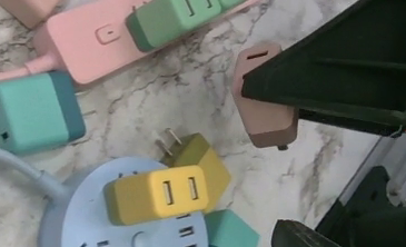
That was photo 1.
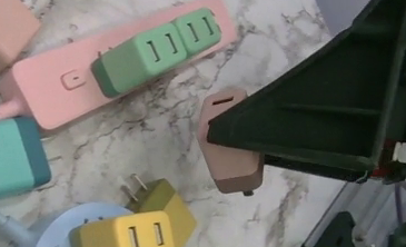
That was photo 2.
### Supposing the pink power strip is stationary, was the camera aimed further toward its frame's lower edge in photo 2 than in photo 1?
No.

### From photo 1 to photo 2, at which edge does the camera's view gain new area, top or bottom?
Top.

